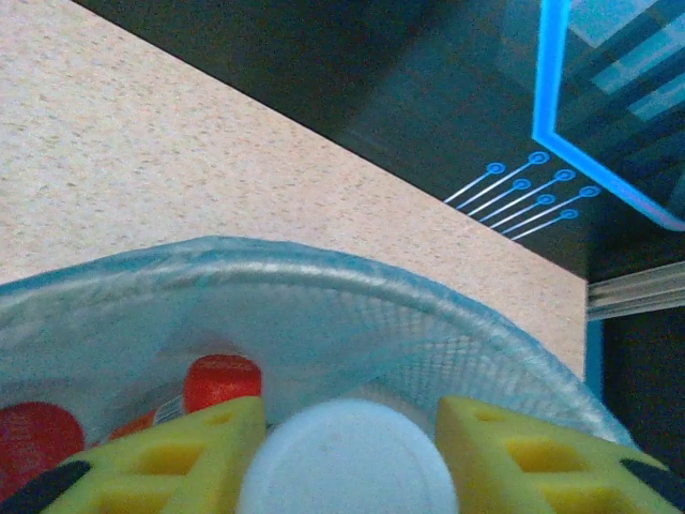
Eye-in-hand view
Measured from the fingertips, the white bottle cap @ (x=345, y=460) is 2.6 centimeters away.
